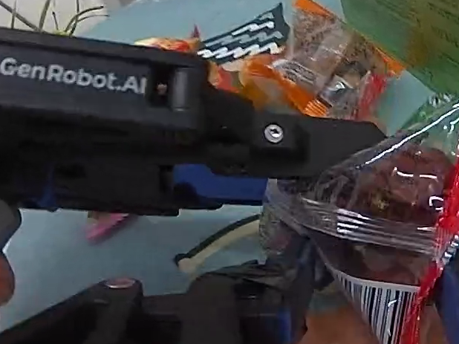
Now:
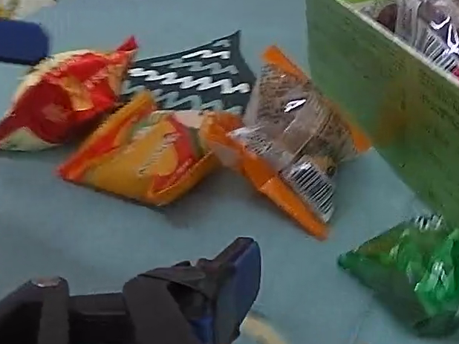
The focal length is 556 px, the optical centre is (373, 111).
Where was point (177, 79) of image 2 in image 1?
[229, 52]
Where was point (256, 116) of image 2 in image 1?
[293, 53]
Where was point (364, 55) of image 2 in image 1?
out of view
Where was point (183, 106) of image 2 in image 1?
hidden
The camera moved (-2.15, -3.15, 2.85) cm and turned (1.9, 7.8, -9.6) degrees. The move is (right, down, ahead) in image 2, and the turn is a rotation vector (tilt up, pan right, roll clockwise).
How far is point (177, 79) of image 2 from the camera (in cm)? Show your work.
In image 1: (229, 52)
Lens distortion: too large to triangulate
Depth ≈ 36.3 cm
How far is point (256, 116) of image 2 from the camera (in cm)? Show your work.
In image 1: (293, 53)
Lens distortion: small
Corrected for the turn = (293, 53) rotated by (-1.9, -7.8, 9.6) degrees = (224, 51)
Disparity in y = 51 - 116 = -65 px
Pixels from centre = 51 - 111 = -60 px
Depth = (focal length × move down - pixels from centre × move ahead) / disparity = (556 × (-3.15) - (-60) × 2.85) / (-65) = (-1751.4 - (-171)) / (-65) = -1580.4 / (-65) = 24.3 cm
